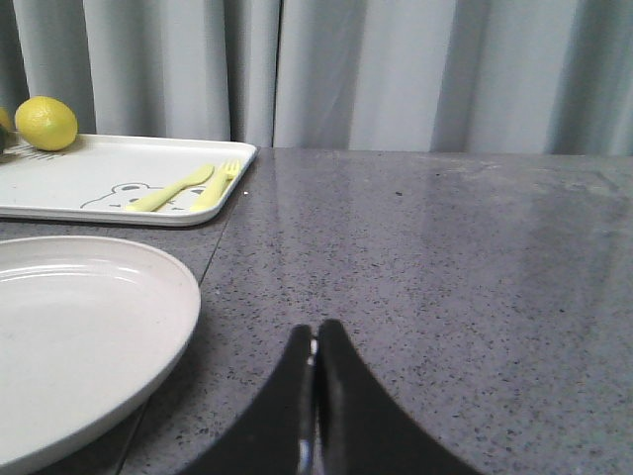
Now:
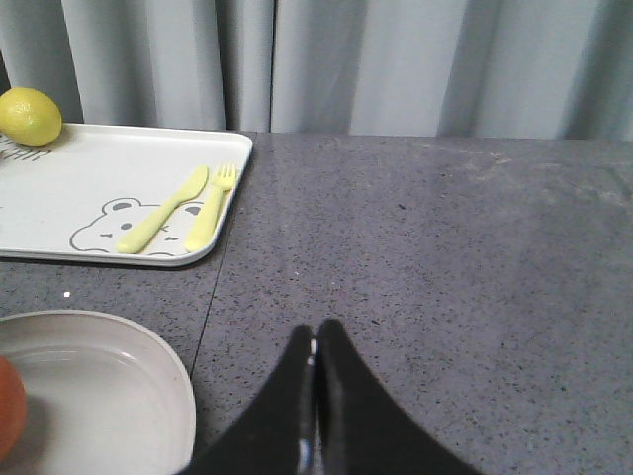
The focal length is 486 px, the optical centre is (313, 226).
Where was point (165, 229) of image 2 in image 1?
[172, 202]
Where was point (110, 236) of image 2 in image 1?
[118, 206]
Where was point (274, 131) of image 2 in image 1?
[276, 146]
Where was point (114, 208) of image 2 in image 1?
[123, 189]
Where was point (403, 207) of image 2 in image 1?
[399, 194]
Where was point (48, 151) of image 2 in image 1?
[63, 154]
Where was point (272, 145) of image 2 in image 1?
[274, 155]
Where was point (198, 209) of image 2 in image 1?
[203, 190]
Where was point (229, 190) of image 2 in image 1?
[233, 178]
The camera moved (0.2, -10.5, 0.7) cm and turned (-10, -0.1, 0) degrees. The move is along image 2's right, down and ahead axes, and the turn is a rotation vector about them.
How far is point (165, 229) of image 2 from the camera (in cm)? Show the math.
Same point in image 1: (172, 202)
Lens distortion: small
Without the rotation = (172, 202) rotated by (10, 0.1, 0) degrees = (170, 115)
Shift in y = 115 - 229 = -114 px
Pixels from centre = 115 - 226 = -111 px
Depth = (focal length · move down - pixels from centre · move ahead) / shift = (486 · (-10.5) - (-111) · 0.7) / (-114) = (-5103 - (-77.7)) / (-114) = -5025.3 / (-114) = 44.1 cm
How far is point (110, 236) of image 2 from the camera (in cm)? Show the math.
Same point in image 1: (118, 206)
Lens distortion: small
Without the rotation = (118, 206) rotated by (10, 0.1, 0) degrees = (115, 120)
Shift in y = 120 - 236 = -116 px
Pixels from centre = 120 - 226 = -106 px
Depth = (focal length · move down - pixels from centre · move ahead) / shift = (486 · (-10.5) - (-106) · 0.7) / (-116) = (-5103 - (-74.2)) / (-116) = -5028.8 / (-116) = 43.4 cm
